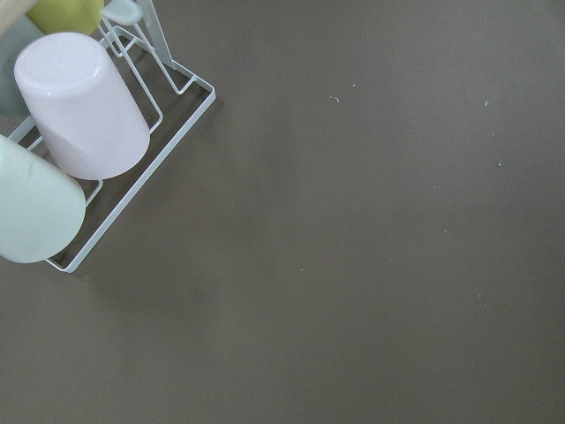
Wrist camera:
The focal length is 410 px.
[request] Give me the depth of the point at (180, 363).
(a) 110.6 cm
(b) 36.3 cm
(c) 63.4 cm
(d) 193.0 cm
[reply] b
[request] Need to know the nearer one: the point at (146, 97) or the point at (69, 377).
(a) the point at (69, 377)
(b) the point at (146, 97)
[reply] a
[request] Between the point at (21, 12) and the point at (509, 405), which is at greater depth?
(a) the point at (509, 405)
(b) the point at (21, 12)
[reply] a
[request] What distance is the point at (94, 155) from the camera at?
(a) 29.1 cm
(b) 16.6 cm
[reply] a
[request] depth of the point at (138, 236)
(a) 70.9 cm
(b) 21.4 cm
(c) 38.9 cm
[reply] c
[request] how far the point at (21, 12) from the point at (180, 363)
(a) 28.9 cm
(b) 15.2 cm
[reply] a
